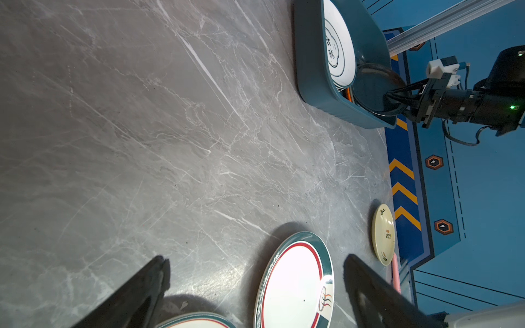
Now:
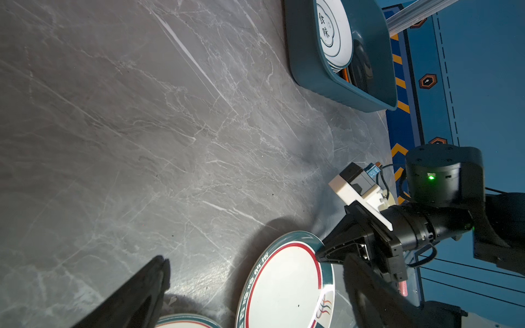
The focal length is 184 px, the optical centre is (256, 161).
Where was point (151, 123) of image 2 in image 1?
[172, 136]
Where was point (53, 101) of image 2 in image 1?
[89, 114]
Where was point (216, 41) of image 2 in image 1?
[232, 60]
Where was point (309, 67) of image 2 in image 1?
[316, 87]
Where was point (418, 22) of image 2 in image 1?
[416, 45]
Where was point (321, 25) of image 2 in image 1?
[328, 47]
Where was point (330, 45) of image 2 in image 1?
[335, 65]
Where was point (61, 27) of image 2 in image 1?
[98, 47]
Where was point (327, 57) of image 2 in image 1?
[332, 77]
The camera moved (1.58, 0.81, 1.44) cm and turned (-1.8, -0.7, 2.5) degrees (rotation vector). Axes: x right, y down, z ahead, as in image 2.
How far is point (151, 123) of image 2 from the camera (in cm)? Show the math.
In image 1: (172, 136)
Lens distortion: small
Corrected for the turn = (172, 136) rotated by (1.8, 0.7, -2.5) degrees = (173, 134)
Shift in x = 173 - 151 = 22 px
Pixels from centre = 173 - 256 = -83 px
Depth = (focal length * move right - pixels from centre * move ahead) / shift = (184 * 1.58 - (-83) * 1.44) / 22 = (290.72 - (-119.52)) / 22 = 410.24 / 22 = 18.6 cm
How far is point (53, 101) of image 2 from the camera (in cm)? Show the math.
In image 1: (89, 114)
Lens distortion: small
Corrected for the turn = (89, 114) rotated by (1.8, 0.7, -2.5) degrees = (90, 116)
Shift in x = 90 - 53 = 37 px
Pixels from centre = 90 - 256 = -166 px
Depth = (focal length * move right - pixels from centre * move ahead) / shift = (184 * 1.58 - (-166) * 1.44) / 37 = (290.72 - (-239.04)) / 37 = 529.76 / 37 = 14.3 cm
